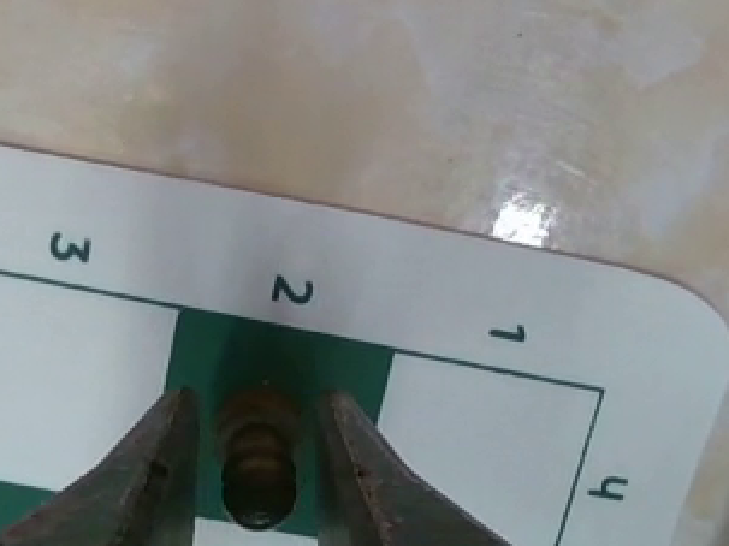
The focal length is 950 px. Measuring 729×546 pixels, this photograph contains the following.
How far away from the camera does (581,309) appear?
162 mm

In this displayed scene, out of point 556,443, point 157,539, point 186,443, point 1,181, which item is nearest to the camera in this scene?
point 157,539

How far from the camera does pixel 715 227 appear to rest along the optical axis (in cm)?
16.2

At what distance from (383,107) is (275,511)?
6.5 centimetres

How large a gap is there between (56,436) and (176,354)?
2.6 cm

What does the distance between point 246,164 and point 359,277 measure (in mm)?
26

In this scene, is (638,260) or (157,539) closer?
(157,539)

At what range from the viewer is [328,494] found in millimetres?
94

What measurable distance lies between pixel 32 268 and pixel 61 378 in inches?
0.77

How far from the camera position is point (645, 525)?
17.4 centimetres

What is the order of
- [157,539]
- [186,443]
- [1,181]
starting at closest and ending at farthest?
[157,539] < [186,443] < [1,181]

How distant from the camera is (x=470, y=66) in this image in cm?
15.0

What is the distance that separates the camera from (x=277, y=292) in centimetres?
15.6

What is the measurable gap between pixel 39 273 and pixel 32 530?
0.246 feet

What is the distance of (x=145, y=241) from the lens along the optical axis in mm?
151

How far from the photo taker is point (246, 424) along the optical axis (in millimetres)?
151

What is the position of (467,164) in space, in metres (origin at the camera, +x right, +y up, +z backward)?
(0.016, 0.017, -0.154)

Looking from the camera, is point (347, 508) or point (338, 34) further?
point (338, 34)

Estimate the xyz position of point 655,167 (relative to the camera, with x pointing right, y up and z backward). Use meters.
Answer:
(0.047, 0.017, -0.158)

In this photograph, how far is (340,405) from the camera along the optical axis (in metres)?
0.127

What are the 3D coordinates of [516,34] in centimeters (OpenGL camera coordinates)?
(2.3, 3.7, -15.0)

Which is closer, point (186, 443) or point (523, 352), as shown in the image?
point (186, 443)
